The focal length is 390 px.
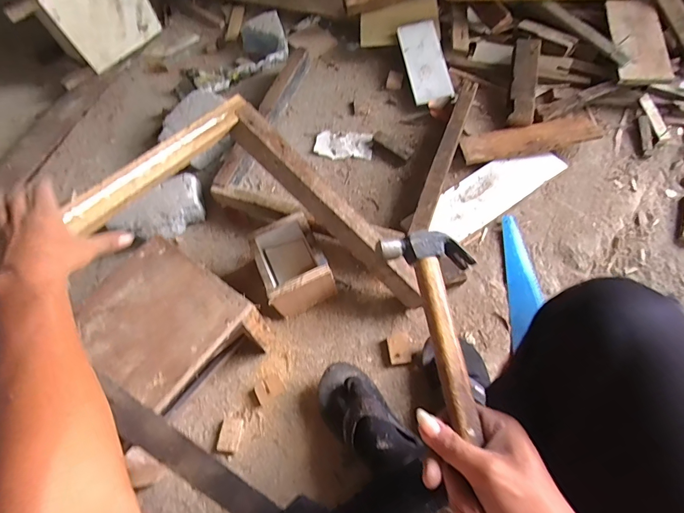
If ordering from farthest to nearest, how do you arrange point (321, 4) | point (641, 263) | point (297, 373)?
point (321, 4), point (641, 263), point (297, 373)

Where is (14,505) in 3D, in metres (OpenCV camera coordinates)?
(-0.181, 0.137, 0.216)

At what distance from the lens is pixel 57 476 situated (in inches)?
9.17

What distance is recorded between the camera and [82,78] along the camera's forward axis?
1.144 m

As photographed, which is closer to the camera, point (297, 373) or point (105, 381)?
point (105, 381)

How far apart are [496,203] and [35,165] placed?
1158 millimetres

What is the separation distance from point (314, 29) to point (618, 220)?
0.999m

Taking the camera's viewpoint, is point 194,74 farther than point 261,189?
Yes

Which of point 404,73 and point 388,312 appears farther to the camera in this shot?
point 404,73

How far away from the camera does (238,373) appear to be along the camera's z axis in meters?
0.764

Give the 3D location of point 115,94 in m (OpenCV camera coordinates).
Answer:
(-0.661, -0.473, 1.141)

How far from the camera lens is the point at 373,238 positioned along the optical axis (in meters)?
0.729

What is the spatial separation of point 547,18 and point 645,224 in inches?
24.11

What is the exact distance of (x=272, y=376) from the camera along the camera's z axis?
29.59 inches

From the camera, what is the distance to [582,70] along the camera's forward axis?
998 millimetres

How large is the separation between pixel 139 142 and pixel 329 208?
70.6 centimetres

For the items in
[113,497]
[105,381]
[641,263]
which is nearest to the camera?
[113,497]

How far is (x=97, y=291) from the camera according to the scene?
0.628m

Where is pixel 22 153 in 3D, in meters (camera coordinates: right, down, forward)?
(-0.847, -0.273, 1.037)

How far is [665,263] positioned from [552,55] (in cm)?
58.4

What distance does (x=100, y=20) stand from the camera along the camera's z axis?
1.105 metres

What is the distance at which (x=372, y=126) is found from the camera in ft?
3.360

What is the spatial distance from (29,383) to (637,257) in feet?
3.428
